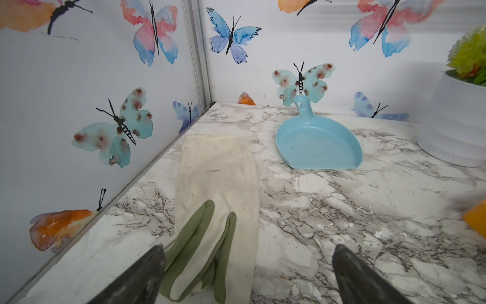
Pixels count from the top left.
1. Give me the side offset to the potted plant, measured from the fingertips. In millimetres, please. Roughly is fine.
321 millimetres right
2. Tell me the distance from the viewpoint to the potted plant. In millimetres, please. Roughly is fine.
274 millimetres
